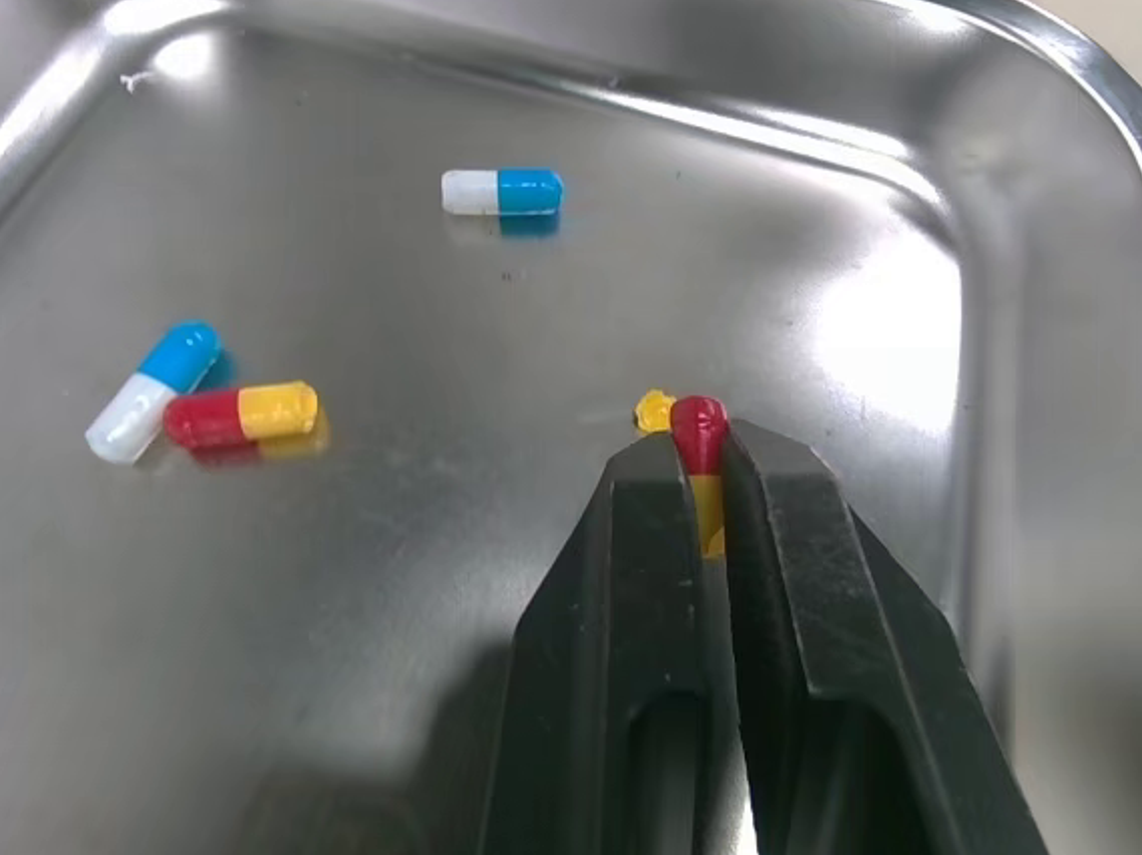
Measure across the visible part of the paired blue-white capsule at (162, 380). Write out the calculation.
Real size ≈ 2.2 cm
Endpoints: (102, 456), (208, 325)
Apparent size = sqrt((208 - 102)^2 + (456 - 325)^2) = 169 px
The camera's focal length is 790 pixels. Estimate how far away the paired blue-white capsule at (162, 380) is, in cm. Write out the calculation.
Distance = focal length * real size / apparent size = 790 * 2.2 / 169 = 10.3 cm
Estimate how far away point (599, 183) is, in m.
0.137
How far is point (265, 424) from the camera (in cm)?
10.8
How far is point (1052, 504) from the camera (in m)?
0.106
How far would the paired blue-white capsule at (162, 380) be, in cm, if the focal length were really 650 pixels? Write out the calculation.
Distance = focal length * real size / apparent size = 650 * 2.2 / 169 = 8.5 cm
